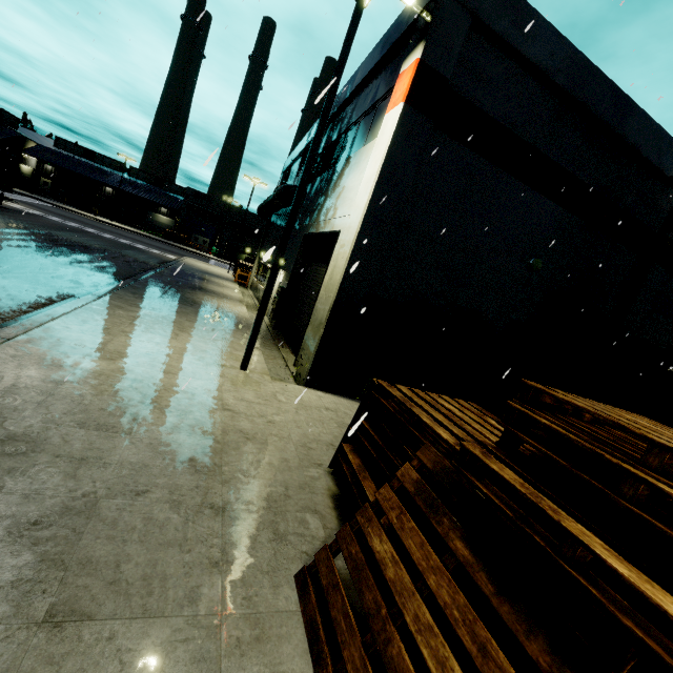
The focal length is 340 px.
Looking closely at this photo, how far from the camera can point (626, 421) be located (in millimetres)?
2434

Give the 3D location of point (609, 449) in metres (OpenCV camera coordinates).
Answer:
(1.79, 0.74, 2.21)

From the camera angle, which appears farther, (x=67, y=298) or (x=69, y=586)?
(x=67, y=298)

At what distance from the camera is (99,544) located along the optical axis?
10.0 ft

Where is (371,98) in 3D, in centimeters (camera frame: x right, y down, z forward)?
(117, -789, 1114)

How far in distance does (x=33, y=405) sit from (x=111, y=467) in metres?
1.68

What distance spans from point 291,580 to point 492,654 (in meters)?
1.98

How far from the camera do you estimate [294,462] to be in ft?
17.9

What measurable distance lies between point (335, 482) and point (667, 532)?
4139 millimetres

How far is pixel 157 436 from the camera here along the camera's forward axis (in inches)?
191

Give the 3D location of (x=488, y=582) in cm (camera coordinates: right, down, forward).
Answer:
(106, 171, 234)

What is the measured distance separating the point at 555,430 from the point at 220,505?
11.9 ft

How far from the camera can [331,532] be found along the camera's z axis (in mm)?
4219

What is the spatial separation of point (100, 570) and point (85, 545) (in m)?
0.31

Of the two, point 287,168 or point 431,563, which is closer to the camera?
point 431,563

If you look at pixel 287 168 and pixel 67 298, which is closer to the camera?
pixel 67 298

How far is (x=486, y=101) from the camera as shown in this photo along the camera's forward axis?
887cm

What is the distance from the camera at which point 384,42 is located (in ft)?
34.8

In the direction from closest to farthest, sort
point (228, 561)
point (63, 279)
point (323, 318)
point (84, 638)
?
point (84, 638), point (228, 561), point (323, 318), point (63, 279)

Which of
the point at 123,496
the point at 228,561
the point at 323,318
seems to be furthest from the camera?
the point at 323,318

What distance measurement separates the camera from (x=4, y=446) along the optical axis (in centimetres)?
374

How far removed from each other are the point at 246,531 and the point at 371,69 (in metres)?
13.6

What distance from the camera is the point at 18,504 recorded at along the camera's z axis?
10.4 ft
